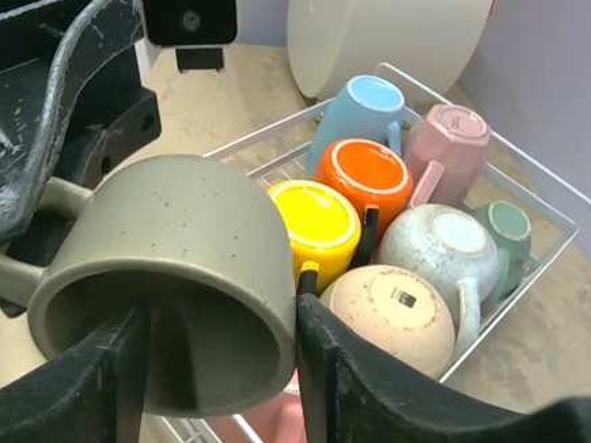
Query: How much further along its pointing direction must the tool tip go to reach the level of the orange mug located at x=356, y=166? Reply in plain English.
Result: 26.3 centimeters forward.
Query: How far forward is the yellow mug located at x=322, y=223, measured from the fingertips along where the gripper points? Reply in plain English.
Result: About 18.9 centimeters.
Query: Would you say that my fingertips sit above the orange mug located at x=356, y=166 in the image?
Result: No.
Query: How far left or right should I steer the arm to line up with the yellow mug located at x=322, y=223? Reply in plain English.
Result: From here, 7.6 centimeters right.
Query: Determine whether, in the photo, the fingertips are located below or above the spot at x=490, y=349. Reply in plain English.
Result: The fingertips appear above the spot at x=490, y=349 in the photo.
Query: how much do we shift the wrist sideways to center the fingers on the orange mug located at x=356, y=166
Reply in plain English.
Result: Something like 11.6 centimeters right.
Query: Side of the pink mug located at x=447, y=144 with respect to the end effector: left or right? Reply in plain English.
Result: right
